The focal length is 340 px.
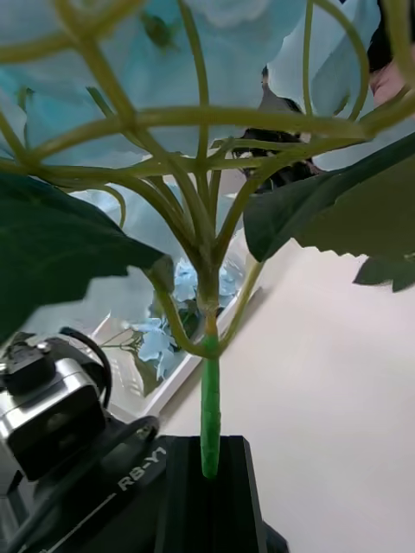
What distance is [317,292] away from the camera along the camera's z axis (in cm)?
52.6

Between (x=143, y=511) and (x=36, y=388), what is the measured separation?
86mm

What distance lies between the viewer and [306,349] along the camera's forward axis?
47.9 centimetres

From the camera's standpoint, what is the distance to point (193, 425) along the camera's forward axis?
549mm

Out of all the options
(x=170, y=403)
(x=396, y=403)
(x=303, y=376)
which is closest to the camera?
(x=396, y=403)

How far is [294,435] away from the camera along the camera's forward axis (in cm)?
41.6

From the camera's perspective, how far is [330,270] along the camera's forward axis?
533mm

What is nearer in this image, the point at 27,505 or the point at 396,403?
the point at 27,505

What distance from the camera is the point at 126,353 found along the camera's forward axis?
2.600ft

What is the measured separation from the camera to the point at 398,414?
13.69 inches

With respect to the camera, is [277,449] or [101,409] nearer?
[101,409]

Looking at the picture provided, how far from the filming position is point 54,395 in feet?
0.514

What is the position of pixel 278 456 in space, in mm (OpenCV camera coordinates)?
(93, 221, 415)

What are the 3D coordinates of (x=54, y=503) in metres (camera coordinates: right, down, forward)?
(-0.075, 0.114, 0.169)

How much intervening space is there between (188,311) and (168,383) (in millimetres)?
157

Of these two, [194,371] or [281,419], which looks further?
[194,371]

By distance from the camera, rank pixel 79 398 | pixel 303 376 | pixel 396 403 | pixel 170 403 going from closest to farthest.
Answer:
pixel 79 398
pixel 396 403
pixel 303 376
pixel 170 403

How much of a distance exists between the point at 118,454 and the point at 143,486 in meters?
0.024

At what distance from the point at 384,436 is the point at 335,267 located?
25.9cm

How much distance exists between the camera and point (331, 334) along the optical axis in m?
0.462

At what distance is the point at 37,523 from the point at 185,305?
523mm

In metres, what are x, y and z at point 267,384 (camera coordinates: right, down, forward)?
(0.094, 0.155, 0.492)

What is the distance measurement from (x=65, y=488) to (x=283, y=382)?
0.357m
